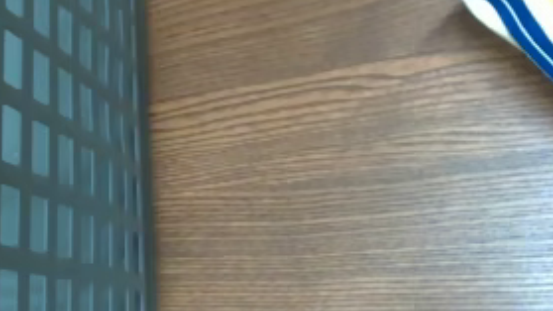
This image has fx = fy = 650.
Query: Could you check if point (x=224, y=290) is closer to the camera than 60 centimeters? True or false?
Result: true
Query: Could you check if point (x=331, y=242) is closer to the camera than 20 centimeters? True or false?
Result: false
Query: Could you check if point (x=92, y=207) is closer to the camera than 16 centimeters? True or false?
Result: false
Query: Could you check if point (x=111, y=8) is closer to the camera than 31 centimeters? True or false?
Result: false
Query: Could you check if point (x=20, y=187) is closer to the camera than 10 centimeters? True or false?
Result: false
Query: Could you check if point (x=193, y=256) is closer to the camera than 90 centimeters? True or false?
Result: true
